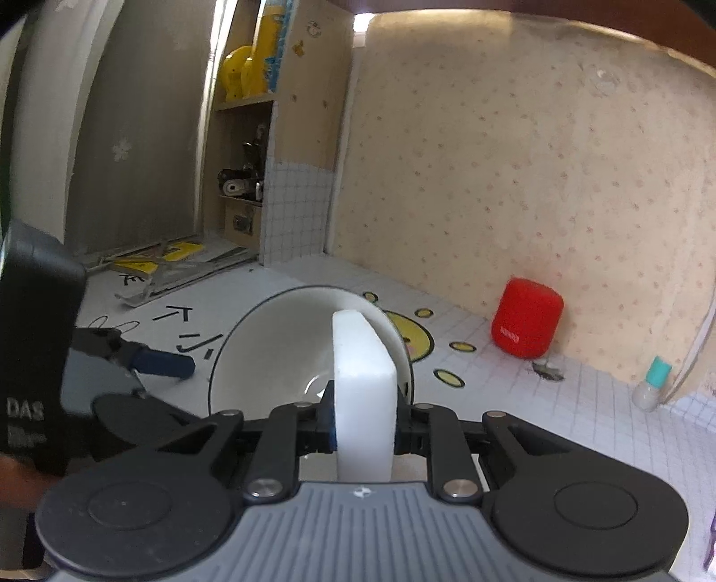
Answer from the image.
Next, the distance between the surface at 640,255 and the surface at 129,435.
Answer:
18.2 in
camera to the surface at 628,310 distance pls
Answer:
12.0 in
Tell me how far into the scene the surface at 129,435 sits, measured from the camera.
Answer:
3.7 in
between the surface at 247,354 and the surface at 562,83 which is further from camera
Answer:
the surface at 562,83
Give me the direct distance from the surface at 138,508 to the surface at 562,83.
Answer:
18.6 in
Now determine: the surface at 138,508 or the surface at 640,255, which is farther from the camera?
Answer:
the surface at 640,255
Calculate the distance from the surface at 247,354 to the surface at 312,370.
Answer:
1.5 in
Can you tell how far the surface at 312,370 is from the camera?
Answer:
7.4 in
